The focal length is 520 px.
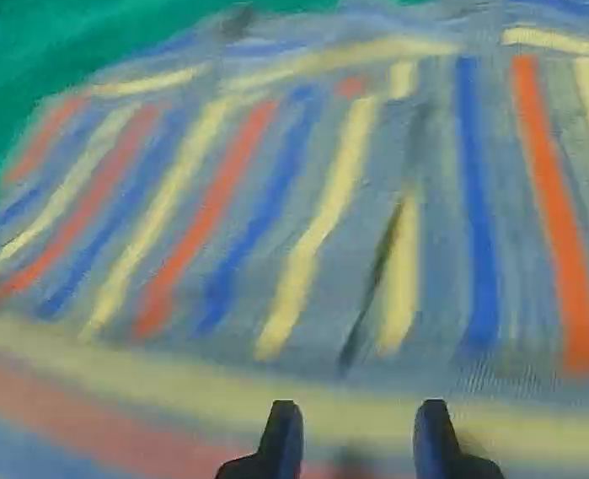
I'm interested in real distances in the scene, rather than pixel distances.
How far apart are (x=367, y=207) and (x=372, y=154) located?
0.92 inches

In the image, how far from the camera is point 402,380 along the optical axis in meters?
0.14

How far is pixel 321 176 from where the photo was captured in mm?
192

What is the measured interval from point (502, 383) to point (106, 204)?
18.9 centimetres

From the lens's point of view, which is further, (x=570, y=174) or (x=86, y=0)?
(x=86, y=0)

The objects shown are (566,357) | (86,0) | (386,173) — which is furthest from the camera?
(86,0)

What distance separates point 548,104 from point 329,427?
13.6cm

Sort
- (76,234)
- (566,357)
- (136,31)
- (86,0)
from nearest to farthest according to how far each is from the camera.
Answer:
(566,357) → (76,234) → (136,31) → (86,0)

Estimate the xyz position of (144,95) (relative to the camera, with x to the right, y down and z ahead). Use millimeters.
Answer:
(-85, -81, 276)

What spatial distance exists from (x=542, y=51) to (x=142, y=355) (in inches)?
7.65

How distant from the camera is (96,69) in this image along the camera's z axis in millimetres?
353

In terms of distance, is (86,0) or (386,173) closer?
(386,173)

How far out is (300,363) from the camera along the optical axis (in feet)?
0.52

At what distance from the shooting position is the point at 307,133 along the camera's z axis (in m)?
0.21

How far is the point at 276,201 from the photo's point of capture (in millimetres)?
194

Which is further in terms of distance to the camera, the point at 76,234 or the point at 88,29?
the point at 88,29

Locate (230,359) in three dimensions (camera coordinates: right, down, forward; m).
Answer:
(-0.022, 0.039, 0.168)

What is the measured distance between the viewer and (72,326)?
0.20 metres

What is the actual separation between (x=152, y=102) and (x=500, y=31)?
17.9 centimetres

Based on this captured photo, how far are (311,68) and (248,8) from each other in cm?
8.4

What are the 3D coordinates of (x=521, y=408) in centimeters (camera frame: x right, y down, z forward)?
(6.0, 4.5, 12.3)

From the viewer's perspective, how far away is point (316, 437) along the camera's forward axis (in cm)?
14.3

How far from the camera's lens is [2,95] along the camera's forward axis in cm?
42.2
